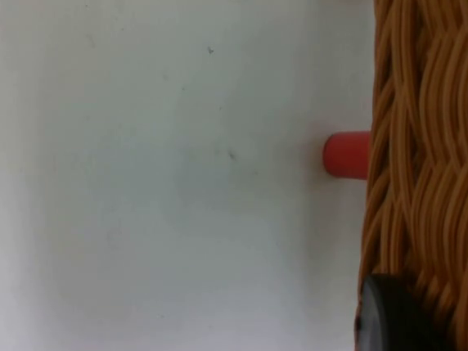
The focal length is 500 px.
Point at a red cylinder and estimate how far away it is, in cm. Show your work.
Position in the image: (347, 149)
Edges: (345, 176), (346, 132)
Size in the image = sqrt((346 - 345)^2 + (176 - 132)^2) = 44 px
True size ≈ 2.7 cm
Distance from the camera = focal length * true size / size in the image = 500 * 2.7 / 44 = 30.7 cm
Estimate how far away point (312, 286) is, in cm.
30.6
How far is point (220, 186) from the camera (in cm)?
27.8
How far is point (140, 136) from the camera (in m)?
0.258
